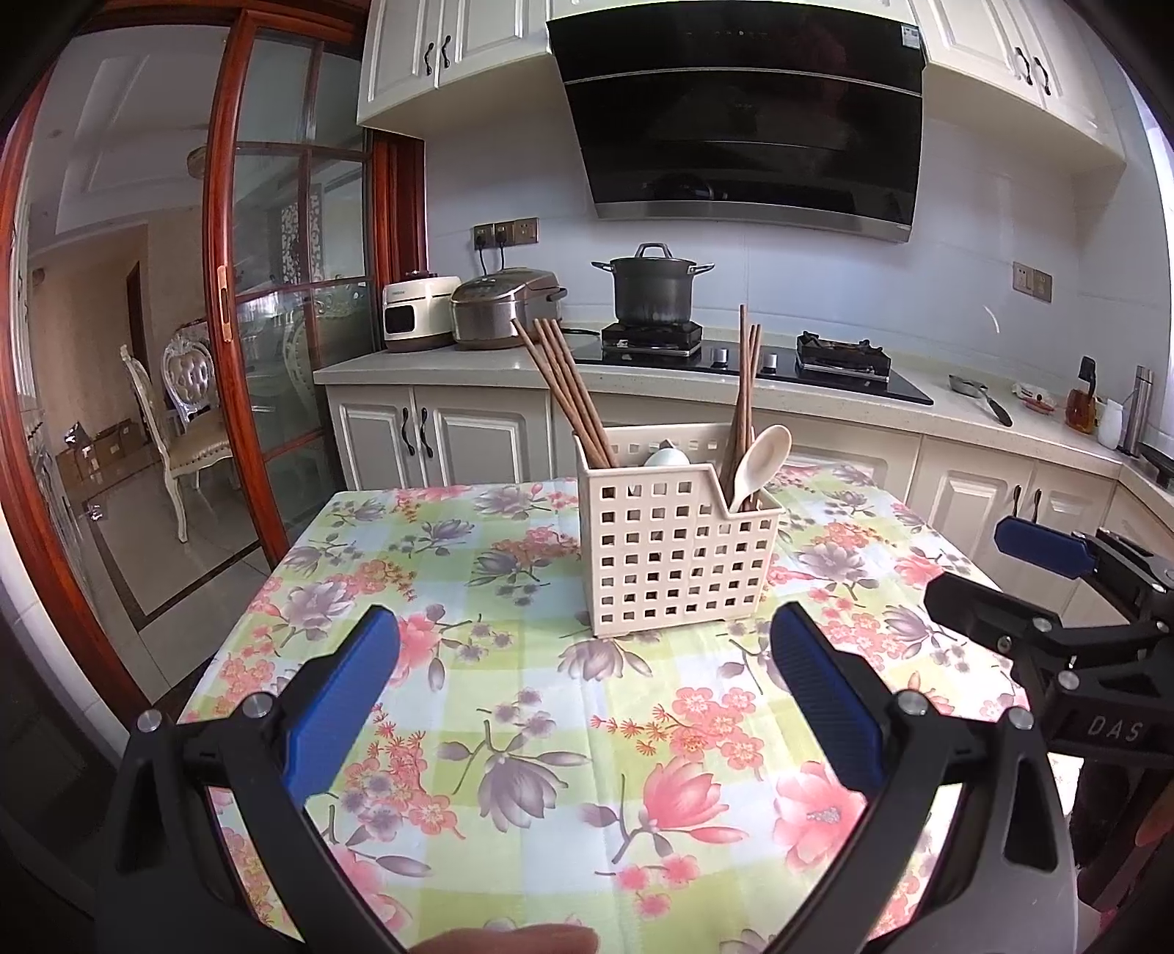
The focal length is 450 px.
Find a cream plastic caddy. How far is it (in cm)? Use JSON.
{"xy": [678, 557], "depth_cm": 32.0}
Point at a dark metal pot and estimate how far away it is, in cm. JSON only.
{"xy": [653, 286], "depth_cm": 95.2}
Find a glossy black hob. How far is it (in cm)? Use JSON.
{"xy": [770, 362], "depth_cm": 81.2}
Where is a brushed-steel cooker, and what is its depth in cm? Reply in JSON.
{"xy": [507, 307], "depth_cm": 111.4}
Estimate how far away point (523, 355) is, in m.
1.063
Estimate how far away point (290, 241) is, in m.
1.078
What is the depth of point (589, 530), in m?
0.304
